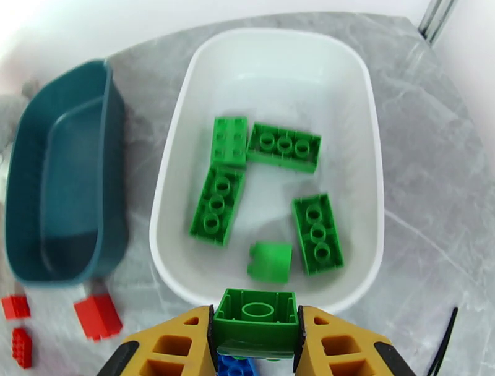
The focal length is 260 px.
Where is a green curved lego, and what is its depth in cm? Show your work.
Position in the image: (268, 266)
Opposite edges: (267, 282), (271, 242)
Span in pixels = sqrt((271 - 267)^2 + (282 - 242)^2) = 40 px
Actual span ≈ 3.2 cm
Depth = focal length * actual span / span in pixels = 260 * 3.2 / 40 = 20.8 cm
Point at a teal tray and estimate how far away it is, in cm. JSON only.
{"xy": [65, 226], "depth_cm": 23.7}
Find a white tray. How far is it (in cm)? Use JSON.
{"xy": [297, 80], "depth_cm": 26.8}
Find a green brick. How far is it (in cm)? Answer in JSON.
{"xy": [315, 224], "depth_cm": 20.8}
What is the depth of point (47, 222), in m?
0.238
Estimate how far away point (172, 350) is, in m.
0.068
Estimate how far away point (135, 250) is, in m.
0.231
